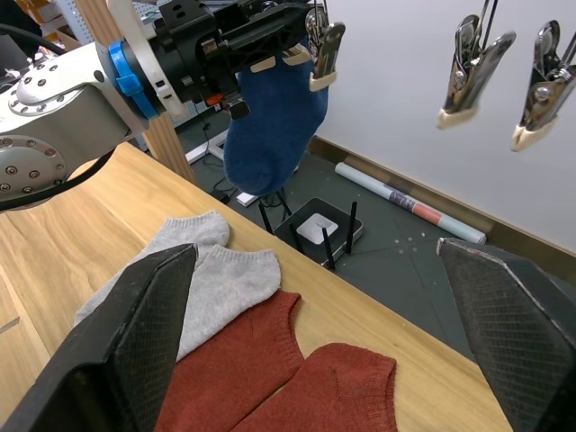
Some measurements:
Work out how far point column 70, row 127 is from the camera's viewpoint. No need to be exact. Roughly 21 cm
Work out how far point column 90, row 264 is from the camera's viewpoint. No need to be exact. Roughly 43 cm
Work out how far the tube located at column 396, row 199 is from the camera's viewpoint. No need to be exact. Roughly 123 cm
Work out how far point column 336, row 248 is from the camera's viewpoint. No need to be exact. Roughly 110 cm
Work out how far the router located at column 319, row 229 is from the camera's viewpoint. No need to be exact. Roughly 116 cm
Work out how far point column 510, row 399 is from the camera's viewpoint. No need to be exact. Roughly 7 cm
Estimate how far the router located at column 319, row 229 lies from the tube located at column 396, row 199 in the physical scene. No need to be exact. Roughly 30 cm
